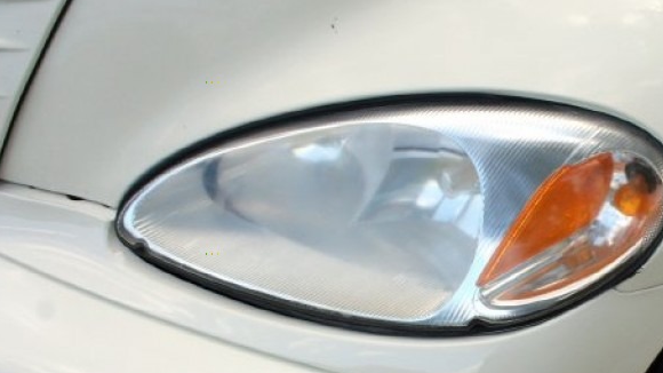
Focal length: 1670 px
The amber turn signal lens at (575, 230) sits 1.35 m from the camera.
End to end, the amber turn signal lens at (575, 230) spans about 0.17 m.
